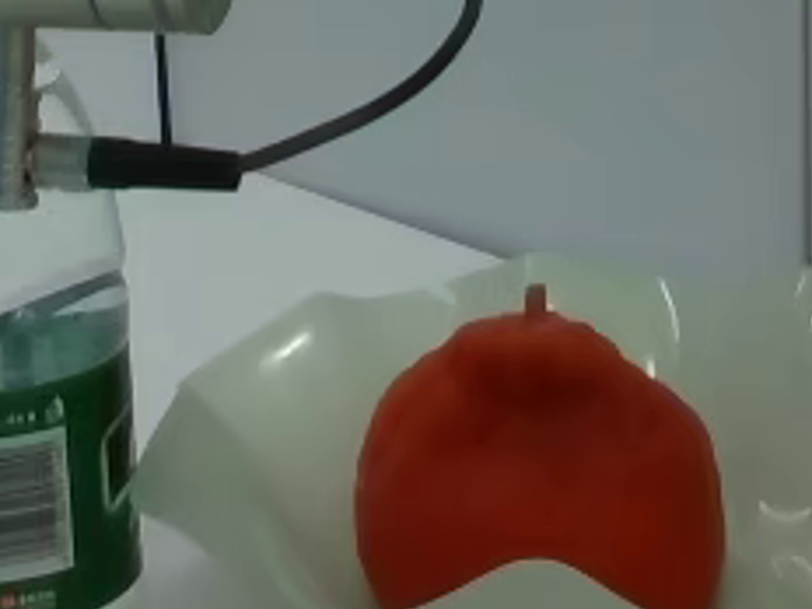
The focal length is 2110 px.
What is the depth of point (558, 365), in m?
0.481
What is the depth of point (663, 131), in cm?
72.4
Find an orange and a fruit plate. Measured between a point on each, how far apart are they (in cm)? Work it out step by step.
Orange: at (537, 463), depth ≈ 47.4 cm
Fruit plate: at (271, 463), depth ≈ 51.9 cm
Gap in the image plane ≈ 6.3 cm
Depth gap = 51.9 − 47.4 = 4.5 cm
Distance = √(gap in the image plane² + depth gap²) = √(6.3² + 4.5²) = 7.7 cm
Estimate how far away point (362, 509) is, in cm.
49.7
